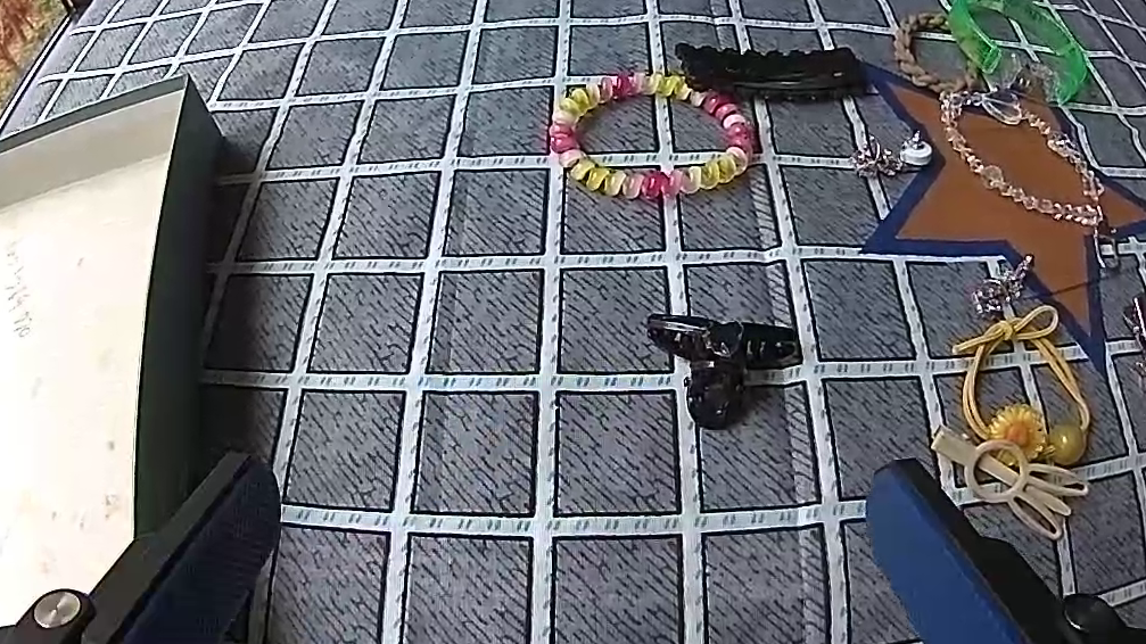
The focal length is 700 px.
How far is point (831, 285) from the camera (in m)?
0.212
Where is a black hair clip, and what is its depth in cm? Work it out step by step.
Location: (716, 352)
Opposite edges: (714, 427), (725, 321)
Apparent size = √((725 − 714)² + (427 − 321)²) = 107 px
Physical size ≈ 3.0 cm
Distance = focal length × physical size / apparent size = 700 × 3.0 / 107 = 19.6 cm
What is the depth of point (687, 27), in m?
0.290
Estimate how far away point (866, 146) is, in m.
0.249
